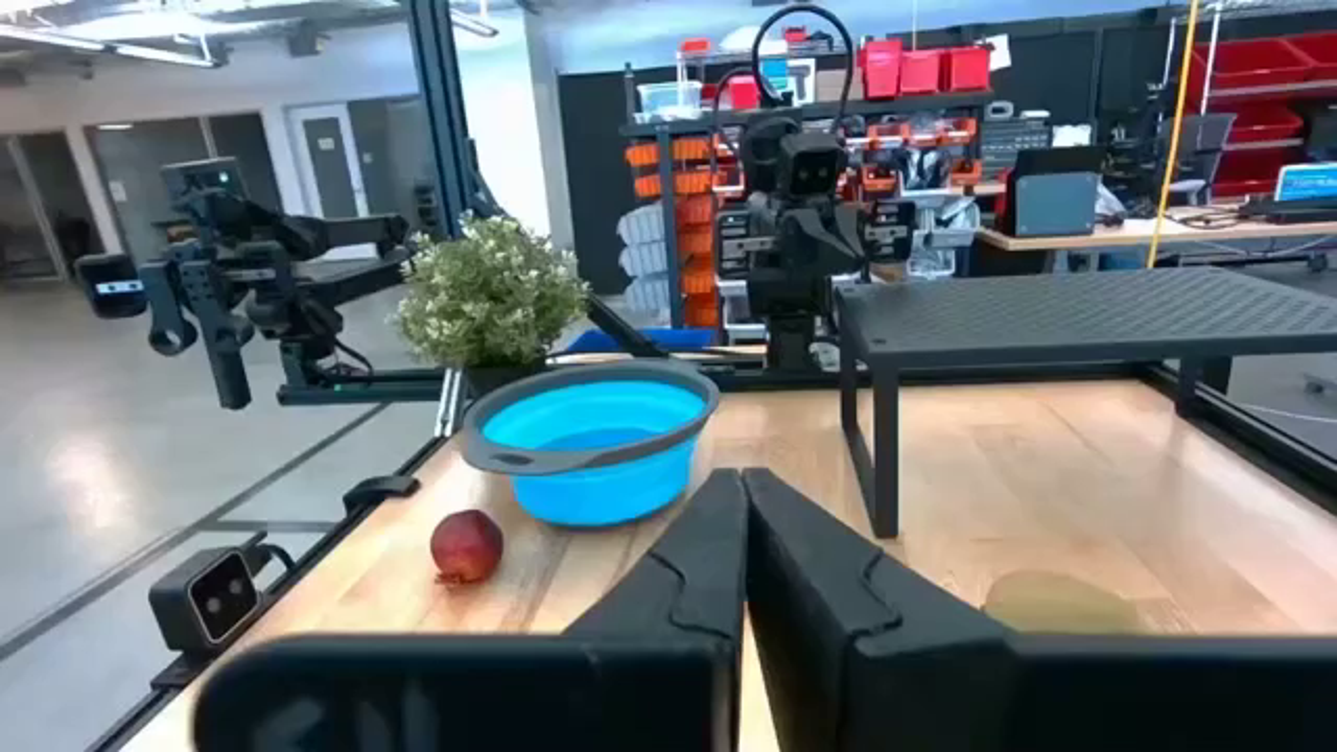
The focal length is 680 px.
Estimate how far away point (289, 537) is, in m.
2.227
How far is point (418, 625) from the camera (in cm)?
41.4
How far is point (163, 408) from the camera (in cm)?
358.6
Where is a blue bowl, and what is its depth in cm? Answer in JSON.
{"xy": [588, 429], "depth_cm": 60.6}
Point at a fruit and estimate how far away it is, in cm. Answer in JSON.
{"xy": [466, 535], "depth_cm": 44.5}
